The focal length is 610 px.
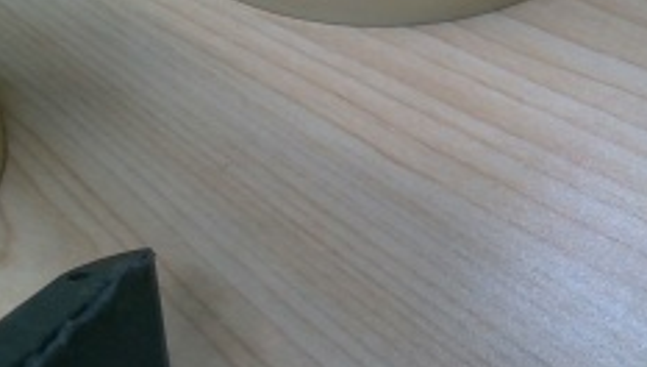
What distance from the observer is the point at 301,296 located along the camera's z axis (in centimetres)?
10.3

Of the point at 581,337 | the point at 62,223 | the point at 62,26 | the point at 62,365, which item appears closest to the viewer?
the point at 62,365

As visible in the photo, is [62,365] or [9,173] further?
[9,173]

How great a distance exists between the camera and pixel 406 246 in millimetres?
106

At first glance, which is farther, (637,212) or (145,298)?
(637,212)

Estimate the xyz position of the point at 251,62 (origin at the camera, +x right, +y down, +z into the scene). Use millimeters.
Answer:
(-14, -25, 131)

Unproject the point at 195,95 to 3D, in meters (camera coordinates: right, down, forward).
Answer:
(-0.025, -0.017, 0.128)

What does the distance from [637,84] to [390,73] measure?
51 mm

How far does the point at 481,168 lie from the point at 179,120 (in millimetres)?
60

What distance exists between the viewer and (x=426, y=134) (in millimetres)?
117

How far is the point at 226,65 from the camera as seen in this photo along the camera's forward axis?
132 millimetres

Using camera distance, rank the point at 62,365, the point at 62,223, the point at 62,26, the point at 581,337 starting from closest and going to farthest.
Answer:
the point at 62,365 < the point at 581,337 < the point at 62,223 < the point at 62,26

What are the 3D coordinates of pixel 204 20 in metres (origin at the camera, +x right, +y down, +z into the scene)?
(-0.025, -0.035, 0.139)

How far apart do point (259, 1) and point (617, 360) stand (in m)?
0.10

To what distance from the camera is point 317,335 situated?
9.9 centimetres

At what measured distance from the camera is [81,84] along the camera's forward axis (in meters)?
0.13

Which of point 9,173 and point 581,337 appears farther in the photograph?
point 9,173

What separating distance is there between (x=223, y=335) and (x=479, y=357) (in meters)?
0.04

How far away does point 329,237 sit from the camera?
0.355 feet

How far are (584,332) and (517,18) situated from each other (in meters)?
0.07

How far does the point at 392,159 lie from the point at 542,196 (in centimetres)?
2.9

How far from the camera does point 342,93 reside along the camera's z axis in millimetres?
125

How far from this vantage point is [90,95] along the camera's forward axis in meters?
0.13
